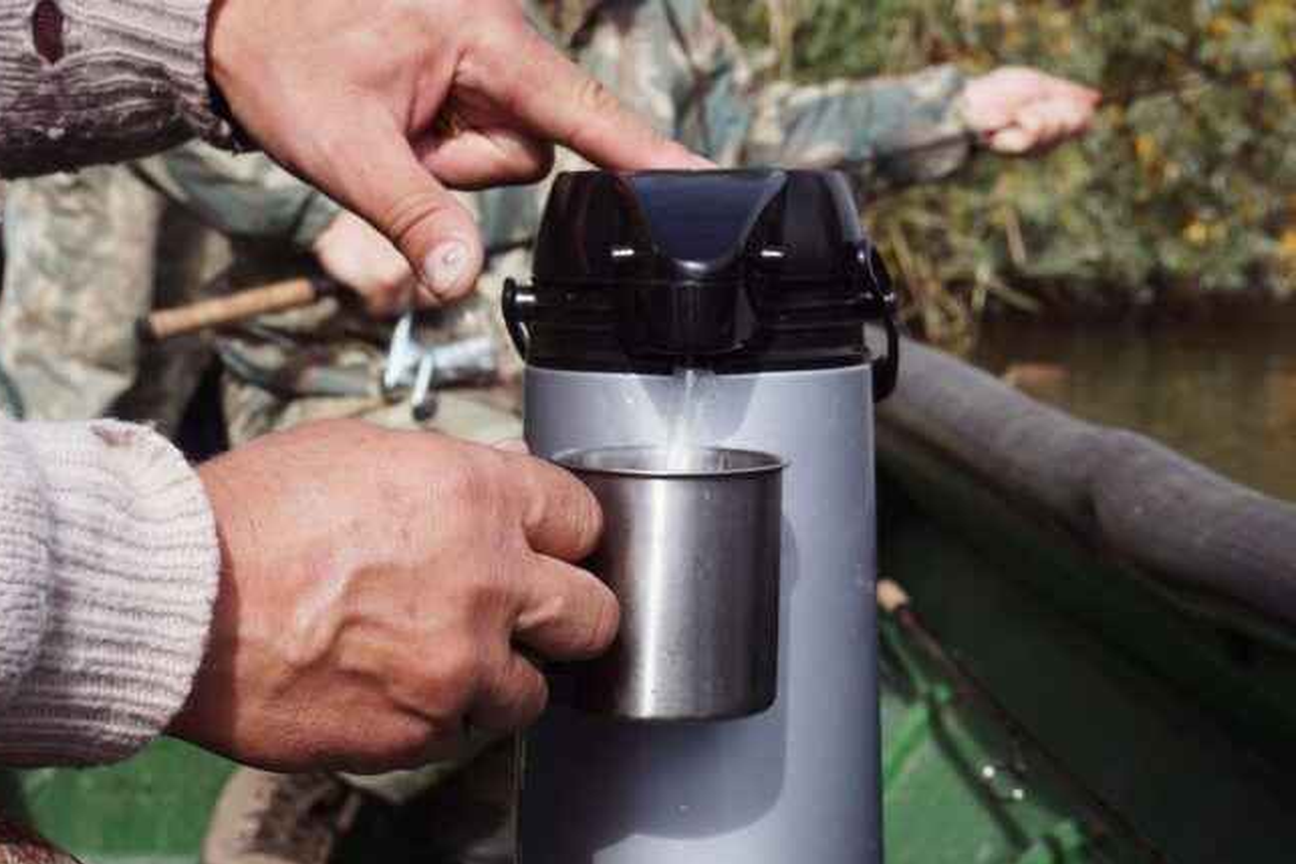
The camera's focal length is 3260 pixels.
End to end, the metal cup rim located at (615, 470) spans about 7.8 cm.
The actual length of the black flask lid located at (700, 274) is close to 13.2 cm.
A straight line from the metal cup rim located at (615, 470) to the black flask lid located at (700, 274) would be 8.8 cm long.
